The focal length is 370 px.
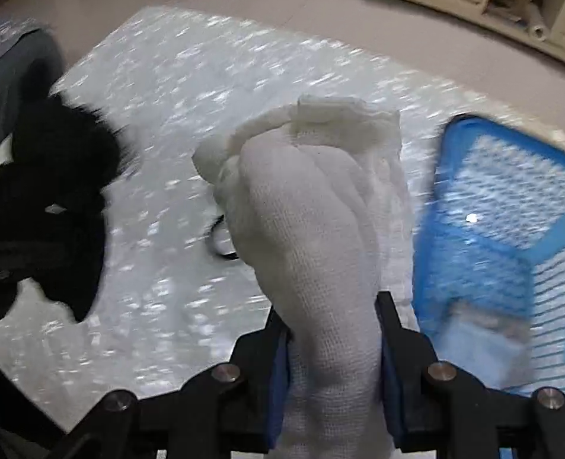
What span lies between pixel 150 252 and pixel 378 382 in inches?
10.81

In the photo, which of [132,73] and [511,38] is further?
[511,38]

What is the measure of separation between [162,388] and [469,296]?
0.272 metres

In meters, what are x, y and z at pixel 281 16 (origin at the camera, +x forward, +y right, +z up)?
(1.259, -0.028, 0.833)

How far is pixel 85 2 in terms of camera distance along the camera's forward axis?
1508 mm

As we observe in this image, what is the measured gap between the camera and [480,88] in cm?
106.7

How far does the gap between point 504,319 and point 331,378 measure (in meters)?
0.247

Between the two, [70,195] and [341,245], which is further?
[70,195]

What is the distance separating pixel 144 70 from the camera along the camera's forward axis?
0.446 meters

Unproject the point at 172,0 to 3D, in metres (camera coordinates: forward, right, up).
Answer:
(1.383, -0.544, 1.032)

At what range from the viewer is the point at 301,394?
0.094m

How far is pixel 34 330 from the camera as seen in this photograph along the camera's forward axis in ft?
0.930

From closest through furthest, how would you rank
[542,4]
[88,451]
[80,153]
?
[88,451]
[80,153]
[542,4]

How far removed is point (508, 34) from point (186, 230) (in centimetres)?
160.2

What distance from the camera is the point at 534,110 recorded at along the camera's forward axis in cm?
102.6

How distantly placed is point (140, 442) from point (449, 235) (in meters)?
0.315

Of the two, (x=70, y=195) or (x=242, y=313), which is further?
(x=242, y=313)

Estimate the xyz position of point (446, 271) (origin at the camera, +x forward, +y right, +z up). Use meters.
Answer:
(0.299, 0.145, -0.039)

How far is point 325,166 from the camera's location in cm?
10.7

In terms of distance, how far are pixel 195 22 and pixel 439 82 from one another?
0.386 m

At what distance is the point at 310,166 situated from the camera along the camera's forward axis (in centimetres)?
10.3

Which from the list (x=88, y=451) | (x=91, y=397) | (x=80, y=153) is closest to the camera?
(x=88, y=451)

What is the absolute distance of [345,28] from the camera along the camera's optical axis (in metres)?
1.216
